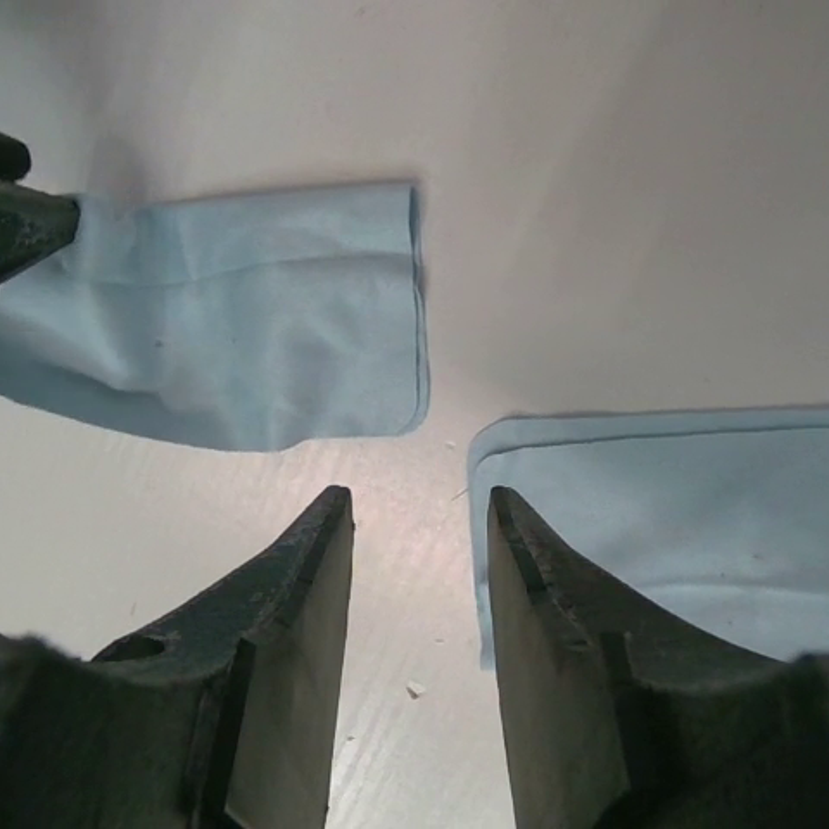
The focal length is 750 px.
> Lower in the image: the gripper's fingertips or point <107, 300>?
The gripper's fingertips.
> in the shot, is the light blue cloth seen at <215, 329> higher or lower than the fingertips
Higher.
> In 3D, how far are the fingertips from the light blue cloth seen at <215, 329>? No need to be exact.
9 centimetres.
